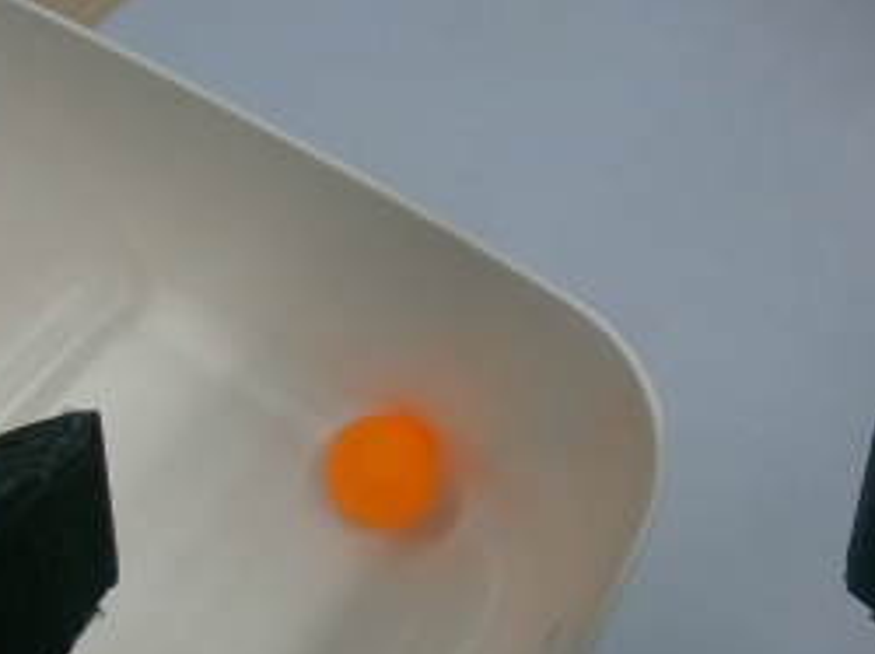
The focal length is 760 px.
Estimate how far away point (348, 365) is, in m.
0.270
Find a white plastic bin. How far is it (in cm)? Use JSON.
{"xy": [201, 232], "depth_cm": 25.1}
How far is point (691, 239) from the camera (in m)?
0.333
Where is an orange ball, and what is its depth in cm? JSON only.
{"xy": [383, 470], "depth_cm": 26.3}
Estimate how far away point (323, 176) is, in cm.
17.4
